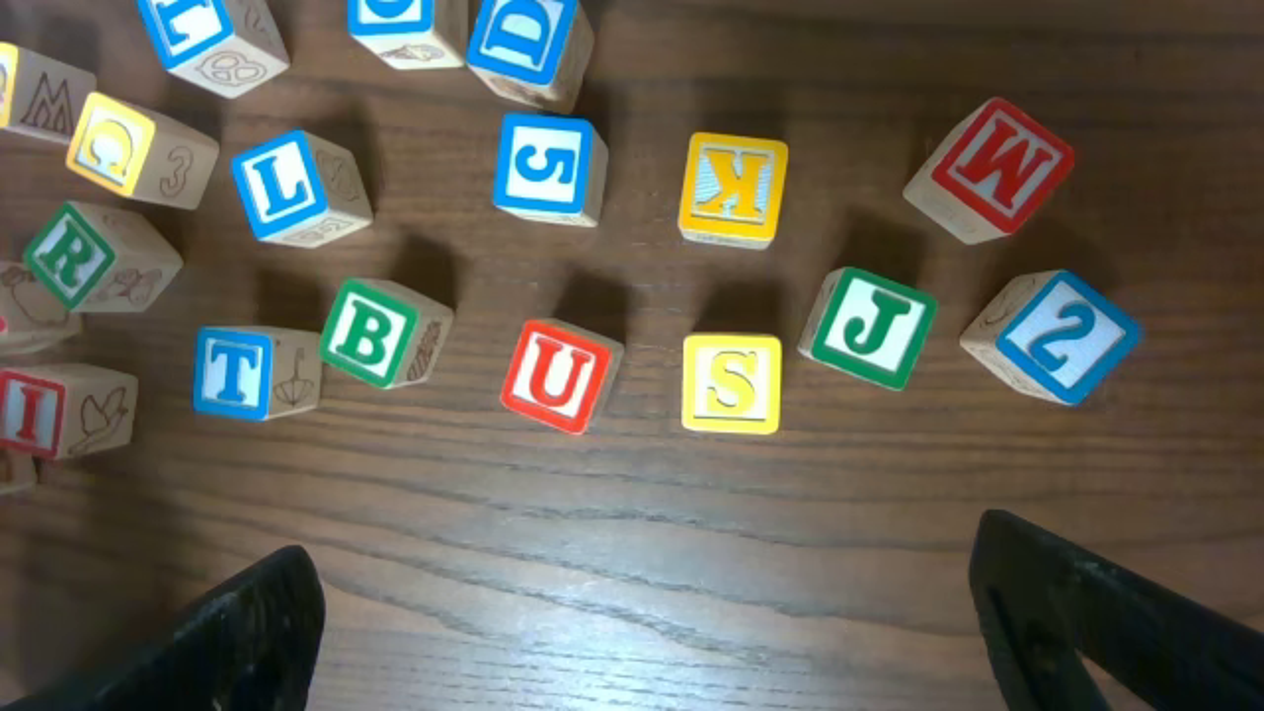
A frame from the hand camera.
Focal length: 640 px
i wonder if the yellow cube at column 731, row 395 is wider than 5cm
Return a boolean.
false

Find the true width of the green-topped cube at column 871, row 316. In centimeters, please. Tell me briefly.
To grasp the green-topped cube at column 871, row 316, the gripper must open about 3.3cm.

